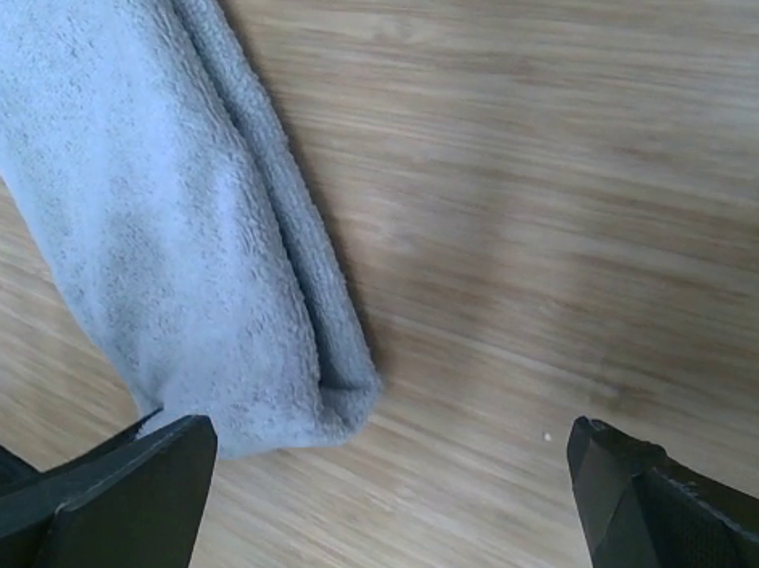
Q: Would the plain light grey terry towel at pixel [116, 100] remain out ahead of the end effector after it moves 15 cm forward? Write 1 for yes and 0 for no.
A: 0
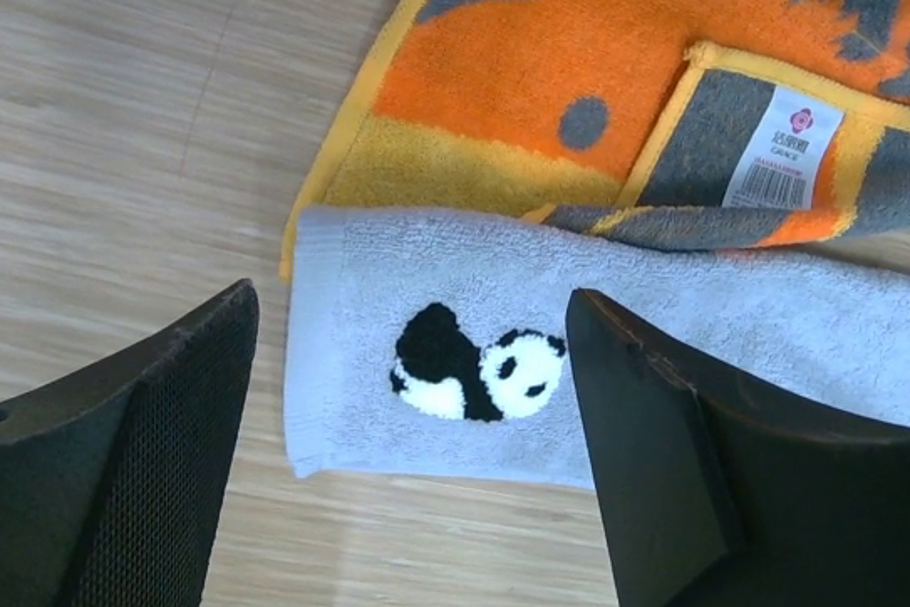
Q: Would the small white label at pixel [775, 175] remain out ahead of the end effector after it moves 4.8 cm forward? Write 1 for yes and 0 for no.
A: 1
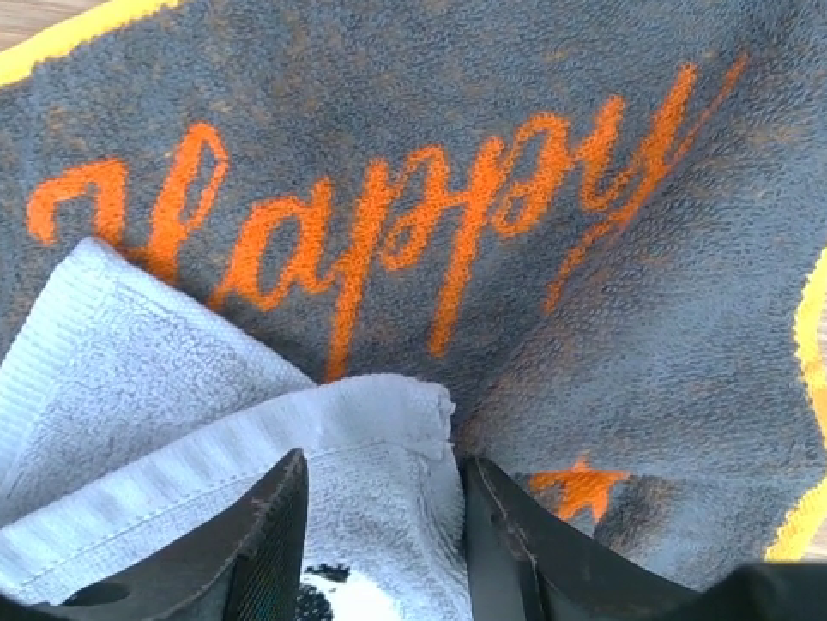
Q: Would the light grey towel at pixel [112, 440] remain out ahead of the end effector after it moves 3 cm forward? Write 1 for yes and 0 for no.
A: 0
